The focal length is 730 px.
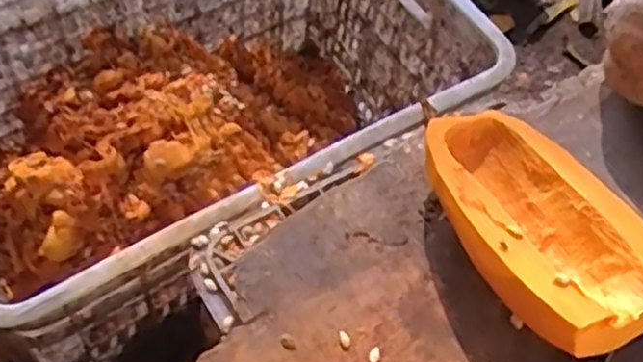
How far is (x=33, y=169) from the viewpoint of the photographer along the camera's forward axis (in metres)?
0.706

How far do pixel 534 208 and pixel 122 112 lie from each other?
401 millimetres

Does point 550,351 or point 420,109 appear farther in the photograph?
point 420,109

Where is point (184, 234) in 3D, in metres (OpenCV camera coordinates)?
(-0.105, 0.041, 0.562)

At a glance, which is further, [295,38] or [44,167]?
[295,38]

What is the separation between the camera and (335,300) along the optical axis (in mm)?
526

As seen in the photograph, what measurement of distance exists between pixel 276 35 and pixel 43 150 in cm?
35.0

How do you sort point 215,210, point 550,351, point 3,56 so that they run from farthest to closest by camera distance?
point 3,56, point 215,210, point 550,351

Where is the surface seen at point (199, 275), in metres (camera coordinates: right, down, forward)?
(-0.091, 0.071, 0.547)

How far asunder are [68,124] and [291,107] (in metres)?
0.262

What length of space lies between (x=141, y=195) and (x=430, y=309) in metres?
0.311

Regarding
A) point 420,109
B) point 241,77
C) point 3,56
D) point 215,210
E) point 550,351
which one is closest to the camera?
point 550,351

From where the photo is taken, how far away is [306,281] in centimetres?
53.1

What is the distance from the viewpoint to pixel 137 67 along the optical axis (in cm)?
75.9

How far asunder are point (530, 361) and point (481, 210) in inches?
4.45

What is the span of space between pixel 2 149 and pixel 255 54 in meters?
0.324

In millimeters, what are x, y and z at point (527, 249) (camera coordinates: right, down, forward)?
(138, 46, 488)

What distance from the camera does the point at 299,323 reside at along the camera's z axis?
1.688 ft

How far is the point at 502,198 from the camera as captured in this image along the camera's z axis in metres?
0.562

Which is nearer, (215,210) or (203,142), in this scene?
(215,210)

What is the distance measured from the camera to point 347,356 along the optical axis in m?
0.506

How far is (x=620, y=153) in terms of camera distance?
61.3 cm

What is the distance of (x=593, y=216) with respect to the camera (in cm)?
52.2
